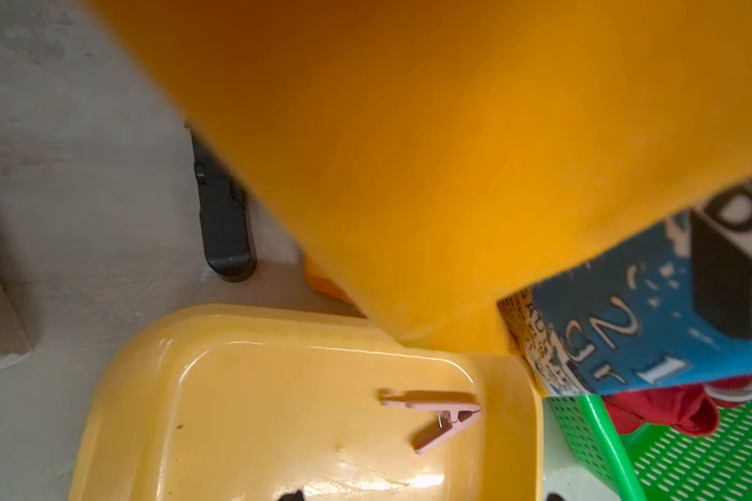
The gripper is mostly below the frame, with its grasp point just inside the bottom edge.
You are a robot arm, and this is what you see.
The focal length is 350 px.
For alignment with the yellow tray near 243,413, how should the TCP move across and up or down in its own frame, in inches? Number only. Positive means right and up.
[-4.6, -3.3]
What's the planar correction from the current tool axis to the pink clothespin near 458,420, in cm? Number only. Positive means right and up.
[+2.4, -11.0]
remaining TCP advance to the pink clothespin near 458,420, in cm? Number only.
12.2
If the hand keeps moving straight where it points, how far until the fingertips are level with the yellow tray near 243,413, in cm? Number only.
10.4
